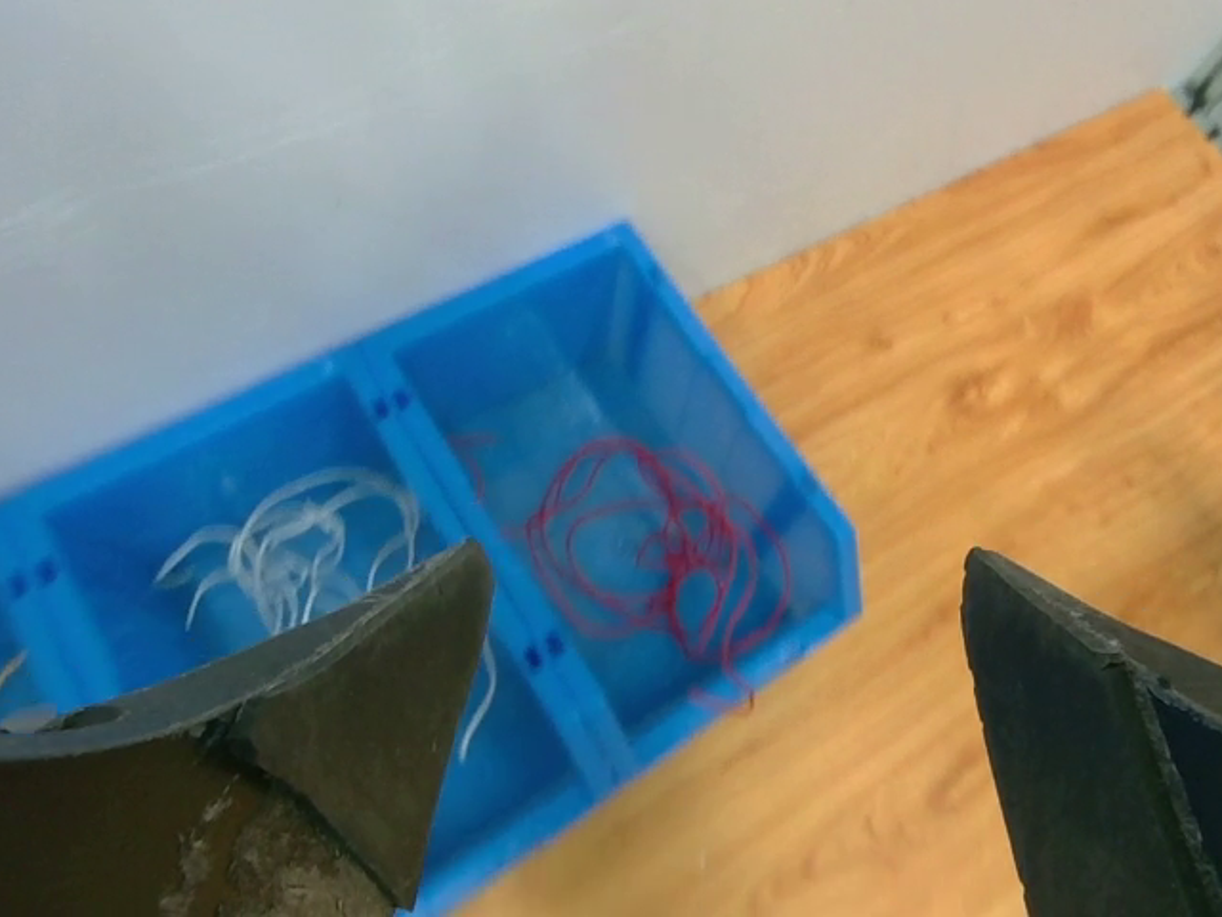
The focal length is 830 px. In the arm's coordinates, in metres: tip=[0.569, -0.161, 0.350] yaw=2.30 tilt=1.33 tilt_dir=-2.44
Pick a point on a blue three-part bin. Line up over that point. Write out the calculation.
Blue three-part bin: at (564, 358)
Spot straight below the gripper: (643, 744)
Error right in the picture ≈ -0.058 m
Error up in the picture ≈ 0.221 m
Picture right, in the arm's axes = (cos(yaw), sin(yaw)) = (cos(2.30), sin(2.30)) = (-0.666, 0.746)
Picture up, in the arm's axes = (-sin(yaw), cos(yaw)) = (-0.746, -0.666)
Move = error right × picture right + error up × picture up = -0.058 × (-0.666, 0.746) + 0.221 × (-0.746, -0.666) = (-0.126, -0.190) m
Goal = tip + move = (0.569, -0.161) + (-0.126, -0.190) = (0.443, -0.351) m
Length of the move = √((-0.126)² + (-0.190)²) = 0.228 m
Lined up before moving (within 0.02 m)? 0.228 ≥ 0.02, so no
